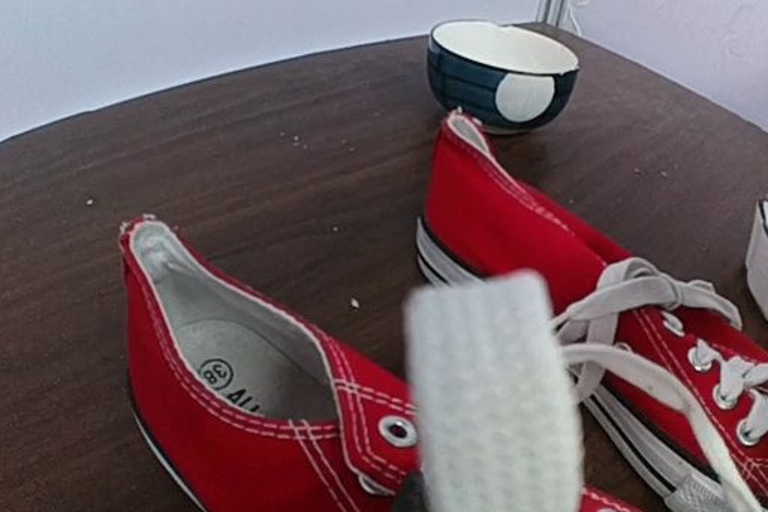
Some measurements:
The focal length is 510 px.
Q: Which way along the image's horizontal axis does the bowl at [506, 75] need to go to meet the insole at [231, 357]? Reply with left or right.
A: left
Q: If the insole were picked up and set down at the shoe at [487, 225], which way would it have moved across the image: left or right?
A: right
Q: To get the shoe to the bowl at [506, 75], which way does it have to go in the frame: down or up?
A: up
Q: Answer farther or closer: relative to the camera, which way must the bowl at [506, 75] move to reach the insole?
A: closer
Q: If the bowl at [506, 75] were pushed to the shoe, would it move closer to the viewer or farther from the viewer?
A: closer
